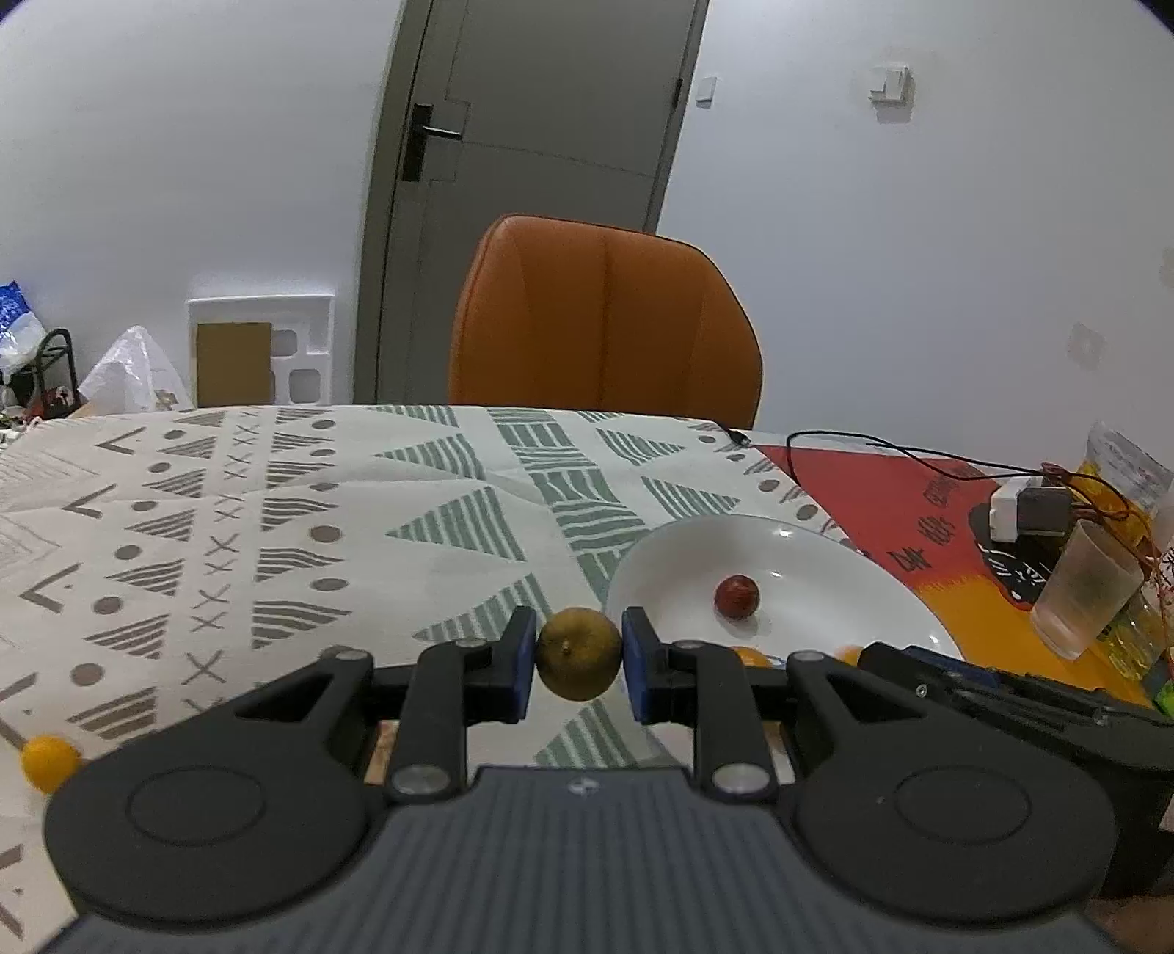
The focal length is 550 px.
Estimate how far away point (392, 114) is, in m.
1.17
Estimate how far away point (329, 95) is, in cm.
107.3
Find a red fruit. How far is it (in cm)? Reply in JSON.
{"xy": [735, 597], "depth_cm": 28.3}
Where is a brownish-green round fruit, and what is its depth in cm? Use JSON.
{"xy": [577, 654], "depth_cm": 12.7}
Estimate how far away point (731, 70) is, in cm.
116.5
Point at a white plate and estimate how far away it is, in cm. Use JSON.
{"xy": [825, 597], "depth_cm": 30.1}
